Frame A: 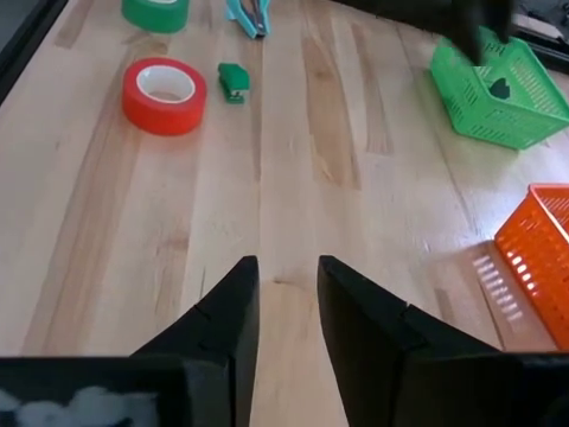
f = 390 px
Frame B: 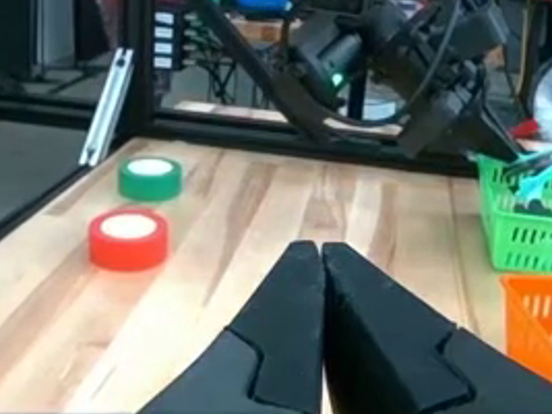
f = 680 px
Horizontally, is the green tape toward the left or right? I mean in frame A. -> Left.
